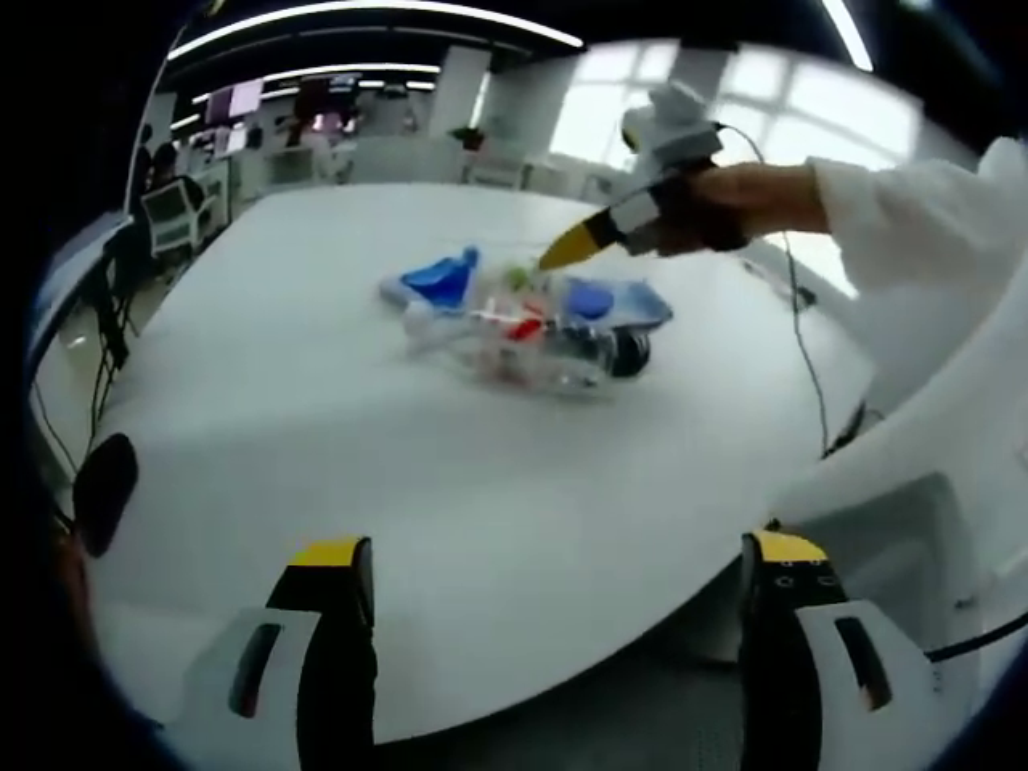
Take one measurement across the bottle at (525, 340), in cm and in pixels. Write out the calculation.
Actual span ~ 6.2 cm
Edges: (514, 385), (532, 313)
Span in the image = sqrt((532 - 514)**2 + (385 - 313)**2) = 74 px
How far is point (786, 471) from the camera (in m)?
0.295
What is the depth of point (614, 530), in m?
0.205
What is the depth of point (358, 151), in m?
0.937
